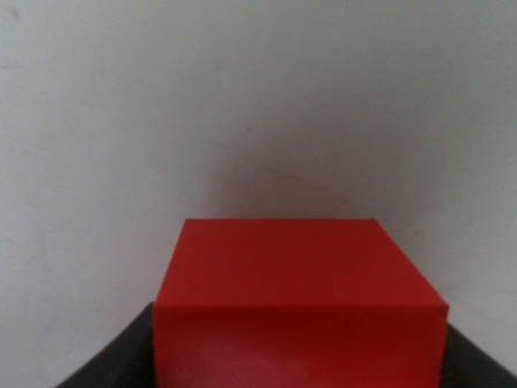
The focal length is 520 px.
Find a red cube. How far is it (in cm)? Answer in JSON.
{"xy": [300, 313], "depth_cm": 8.5}
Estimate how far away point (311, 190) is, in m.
0.136
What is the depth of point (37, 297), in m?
0.140
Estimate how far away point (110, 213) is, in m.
0.136
